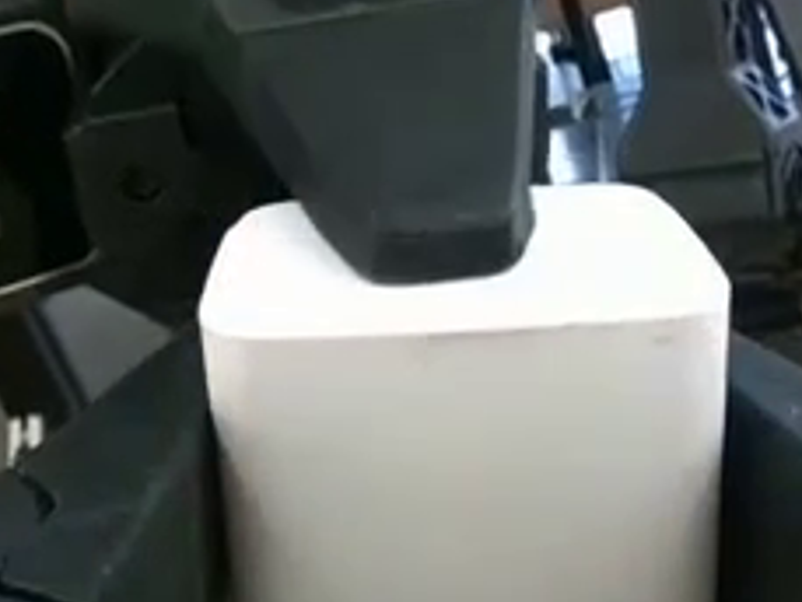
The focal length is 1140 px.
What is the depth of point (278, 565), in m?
0.08
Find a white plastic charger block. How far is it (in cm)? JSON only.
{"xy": [467, 425], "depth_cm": 7.9}
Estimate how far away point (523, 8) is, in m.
0.11
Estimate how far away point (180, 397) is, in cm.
8.7
